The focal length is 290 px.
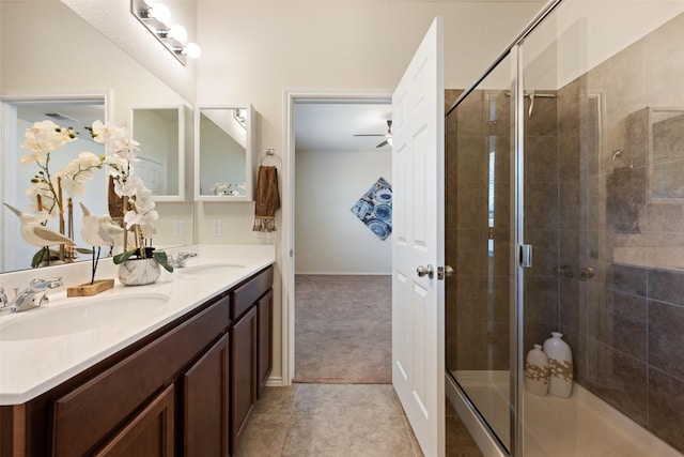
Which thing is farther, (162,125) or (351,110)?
(351,110)

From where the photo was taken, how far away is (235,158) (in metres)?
2.03

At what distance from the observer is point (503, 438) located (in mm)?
1364

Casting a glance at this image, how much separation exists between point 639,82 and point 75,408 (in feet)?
7.91

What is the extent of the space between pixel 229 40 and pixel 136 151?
1.12 m

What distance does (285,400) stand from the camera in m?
1.88

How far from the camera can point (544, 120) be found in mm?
1698

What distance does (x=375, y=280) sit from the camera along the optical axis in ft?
18.3

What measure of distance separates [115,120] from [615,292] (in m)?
2.69

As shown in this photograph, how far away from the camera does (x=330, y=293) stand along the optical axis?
15.1 feet

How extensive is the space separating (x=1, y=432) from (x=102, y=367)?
162mm

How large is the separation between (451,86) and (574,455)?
2242 millimetres

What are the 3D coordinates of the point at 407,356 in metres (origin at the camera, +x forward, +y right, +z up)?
(1.67, 0.38, -0.74)

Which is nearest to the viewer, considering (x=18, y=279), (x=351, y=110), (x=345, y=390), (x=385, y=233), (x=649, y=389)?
(x=18, y=279)

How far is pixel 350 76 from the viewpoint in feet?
6.79

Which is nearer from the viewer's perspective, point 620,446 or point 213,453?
point 213,453

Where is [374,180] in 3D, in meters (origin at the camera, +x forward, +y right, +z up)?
(6.11, 0.69, 1.02)

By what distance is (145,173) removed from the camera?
163cm

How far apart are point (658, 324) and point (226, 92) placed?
2.86 m

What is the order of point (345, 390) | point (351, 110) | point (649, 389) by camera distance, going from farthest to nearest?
point (351, 110) → point (345, 390) → point (649, 389)

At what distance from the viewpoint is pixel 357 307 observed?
3.91m

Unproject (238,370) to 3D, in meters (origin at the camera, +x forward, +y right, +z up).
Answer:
(1.36, -0.49, -0.67)

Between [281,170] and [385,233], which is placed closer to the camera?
[281,170]
